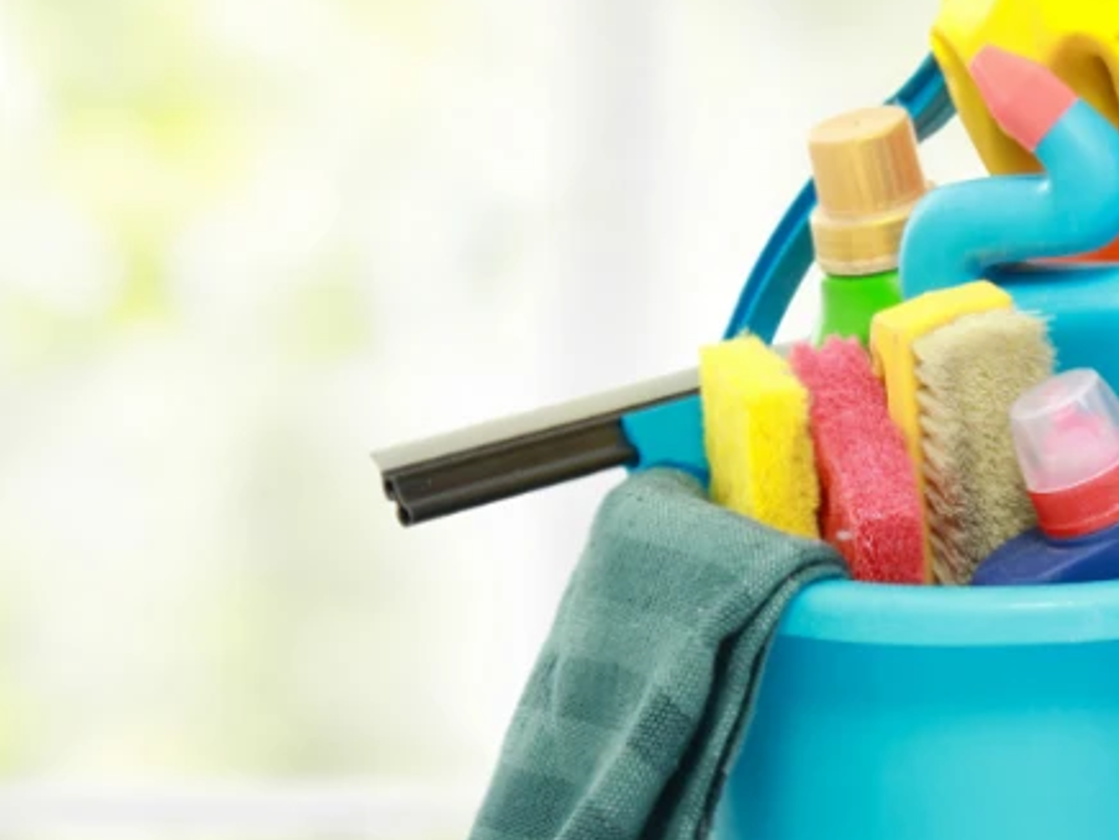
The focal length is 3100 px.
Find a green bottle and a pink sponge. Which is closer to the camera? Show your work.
Green bottle: pixel (861, 214), depth ≈ 116.0 cm
Pink sponge: pixel (861, 466), depth ≈ 105.1 cm
Compare the depths: 105.1 < 116.0
Closer: pink sponge
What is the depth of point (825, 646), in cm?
103.0
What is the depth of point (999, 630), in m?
0.99
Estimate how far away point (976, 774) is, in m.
1.02
